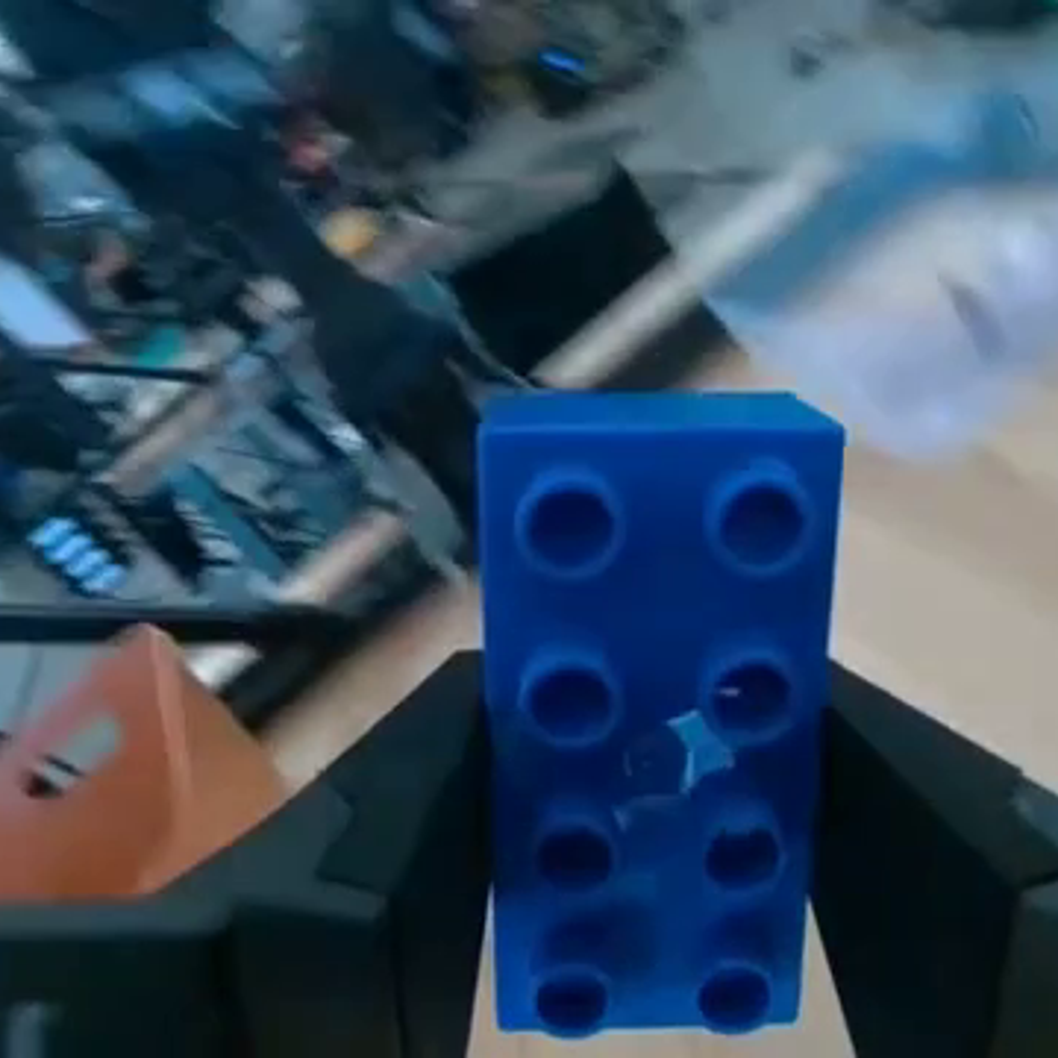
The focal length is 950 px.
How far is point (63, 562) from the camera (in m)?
1.845
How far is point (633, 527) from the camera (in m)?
0.082
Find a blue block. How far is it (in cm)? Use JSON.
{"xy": [662, 495], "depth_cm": 8.2}
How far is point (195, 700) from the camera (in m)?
0.448
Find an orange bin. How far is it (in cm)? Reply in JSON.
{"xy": [101, 839], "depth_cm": 53.2}
